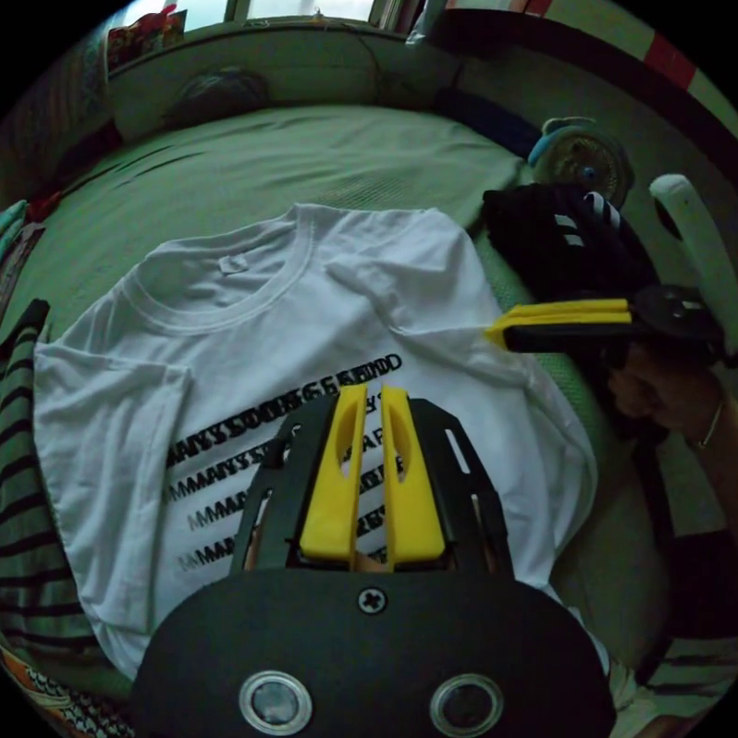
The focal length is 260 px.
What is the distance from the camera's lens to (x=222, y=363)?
0.215 metres

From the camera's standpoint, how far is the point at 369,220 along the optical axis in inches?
13.66

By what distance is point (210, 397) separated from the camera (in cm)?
20.0

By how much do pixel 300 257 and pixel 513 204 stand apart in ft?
1.026

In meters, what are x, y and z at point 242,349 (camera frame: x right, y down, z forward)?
(-0.116, -0.021, 0.225)

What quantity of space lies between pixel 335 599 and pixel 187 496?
198mm

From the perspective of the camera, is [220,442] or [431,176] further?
[431,176]

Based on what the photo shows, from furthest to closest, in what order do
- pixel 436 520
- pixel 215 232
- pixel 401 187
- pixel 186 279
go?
pixel 401 187 > pixel 215 232 > pixel 186 279 > pixel 436 520

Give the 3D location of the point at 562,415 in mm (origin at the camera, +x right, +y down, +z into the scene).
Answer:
(229, 48, 252)

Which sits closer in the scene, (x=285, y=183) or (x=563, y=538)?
(x=563, y=538)

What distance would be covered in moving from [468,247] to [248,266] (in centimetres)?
27.6

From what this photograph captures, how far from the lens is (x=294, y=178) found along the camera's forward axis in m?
0.386

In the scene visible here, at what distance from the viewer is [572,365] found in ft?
0.967

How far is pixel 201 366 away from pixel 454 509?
0.233m

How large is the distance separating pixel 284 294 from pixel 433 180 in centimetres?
43.4

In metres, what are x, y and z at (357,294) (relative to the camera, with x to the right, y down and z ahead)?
(-0.012, -0.078, 0.269)

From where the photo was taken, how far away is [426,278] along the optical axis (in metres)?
0.295

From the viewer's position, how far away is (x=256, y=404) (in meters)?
0.204

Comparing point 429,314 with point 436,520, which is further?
point 429,314

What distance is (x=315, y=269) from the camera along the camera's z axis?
285mm

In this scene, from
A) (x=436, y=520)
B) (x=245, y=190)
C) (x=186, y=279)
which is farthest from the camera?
(x=245, y=190)

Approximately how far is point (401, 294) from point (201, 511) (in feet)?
0.932

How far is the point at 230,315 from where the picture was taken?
0.780 ft
